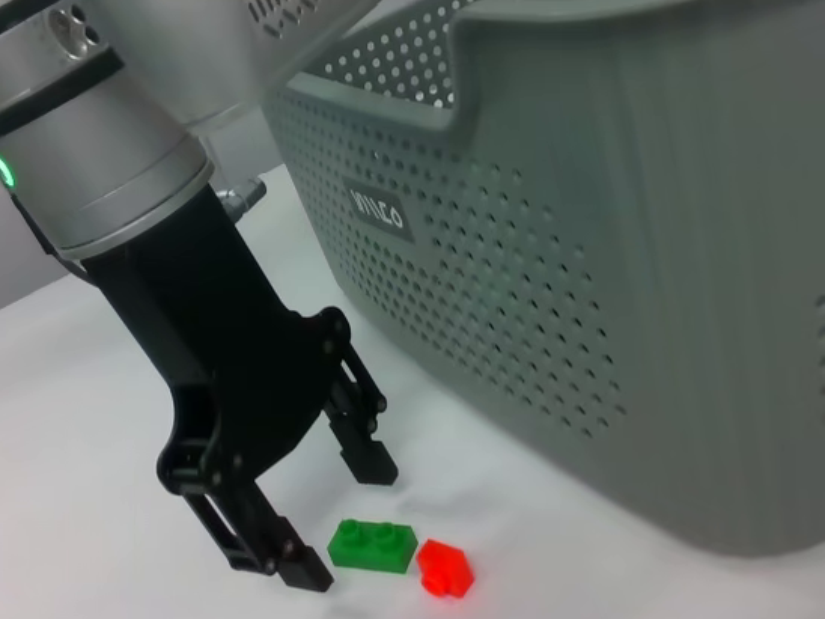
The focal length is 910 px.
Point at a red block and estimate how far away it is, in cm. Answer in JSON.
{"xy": [447, 568], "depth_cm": 32.6}
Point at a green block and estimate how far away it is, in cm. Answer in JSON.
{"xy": [372, 545], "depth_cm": 35.1}
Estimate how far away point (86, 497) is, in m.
0.459
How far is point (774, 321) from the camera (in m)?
0.244
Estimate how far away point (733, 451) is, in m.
0.267
